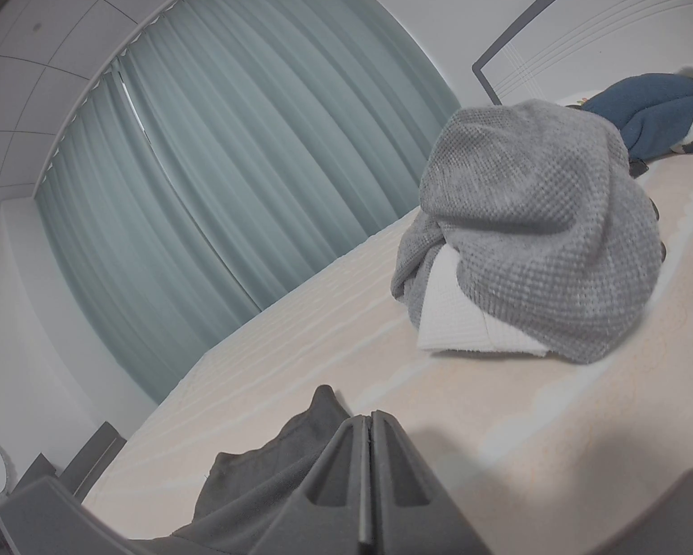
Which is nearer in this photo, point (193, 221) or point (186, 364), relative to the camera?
point (193, 221)

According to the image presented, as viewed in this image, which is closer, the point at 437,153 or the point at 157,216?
the point at 437,153

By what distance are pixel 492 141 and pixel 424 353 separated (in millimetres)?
147

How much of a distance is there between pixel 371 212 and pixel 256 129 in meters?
0.805

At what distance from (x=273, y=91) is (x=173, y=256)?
1168mm

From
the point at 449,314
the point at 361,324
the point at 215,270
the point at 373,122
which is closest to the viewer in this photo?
the point at 449,314

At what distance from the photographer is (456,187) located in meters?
0.136

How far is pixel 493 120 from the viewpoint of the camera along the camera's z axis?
0.124 metres

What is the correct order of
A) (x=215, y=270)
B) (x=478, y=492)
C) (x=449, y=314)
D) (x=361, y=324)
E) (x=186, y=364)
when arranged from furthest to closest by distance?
(x=186, y=364)
(x=215, y=270)
(x=361, y=324)
(x=449, y=314)
(x=478, y=492)

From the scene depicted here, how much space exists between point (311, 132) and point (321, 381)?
4.332ft

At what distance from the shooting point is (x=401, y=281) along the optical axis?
23.8cm

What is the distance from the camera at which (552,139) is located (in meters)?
0.081

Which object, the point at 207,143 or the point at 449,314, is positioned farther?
the point at 207,143

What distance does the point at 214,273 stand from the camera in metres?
1.350

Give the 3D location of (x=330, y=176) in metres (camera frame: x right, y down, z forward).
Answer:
(-0.092, -0.550, 1.223)

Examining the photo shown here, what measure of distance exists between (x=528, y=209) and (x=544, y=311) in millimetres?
46

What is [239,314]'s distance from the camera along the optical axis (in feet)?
4.582

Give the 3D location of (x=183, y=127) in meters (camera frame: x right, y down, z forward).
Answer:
(-1.025, -0.946, 1.151)

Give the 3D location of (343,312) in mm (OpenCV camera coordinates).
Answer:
(-4, 51, 340)

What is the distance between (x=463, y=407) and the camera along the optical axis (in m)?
0.096

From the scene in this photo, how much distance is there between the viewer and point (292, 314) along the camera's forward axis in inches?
22.44

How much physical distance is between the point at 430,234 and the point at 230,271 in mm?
1389

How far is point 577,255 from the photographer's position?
60 millimetres
